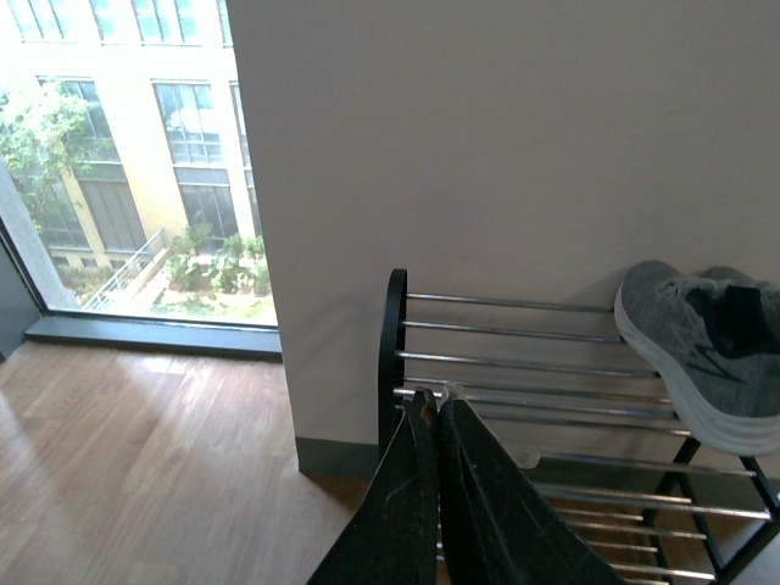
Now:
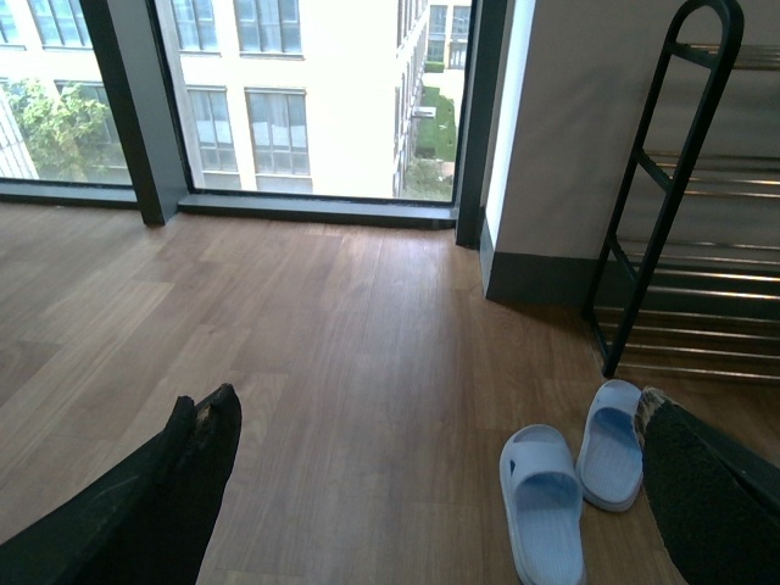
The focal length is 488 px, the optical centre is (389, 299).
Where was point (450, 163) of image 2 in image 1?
hidden
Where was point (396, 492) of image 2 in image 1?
hidden
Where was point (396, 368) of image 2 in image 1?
hidden
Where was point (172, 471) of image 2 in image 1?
on the gripper
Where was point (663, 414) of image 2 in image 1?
on the gripper
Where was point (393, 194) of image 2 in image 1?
hidden
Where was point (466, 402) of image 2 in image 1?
hidden
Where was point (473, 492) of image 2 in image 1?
hidden
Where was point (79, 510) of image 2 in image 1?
on the gripper
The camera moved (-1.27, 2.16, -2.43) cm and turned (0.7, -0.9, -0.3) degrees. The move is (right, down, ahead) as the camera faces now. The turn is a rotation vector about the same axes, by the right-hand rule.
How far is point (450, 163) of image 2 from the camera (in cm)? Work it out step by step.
Same point in image 1: hidden, so can't triangulate
Depth ≈ 135.1 cm
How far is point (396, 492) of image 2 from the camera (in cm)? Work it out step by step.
Same point in image 1: hidden, so can't triangulate
Depth ≈ 63.6 cm
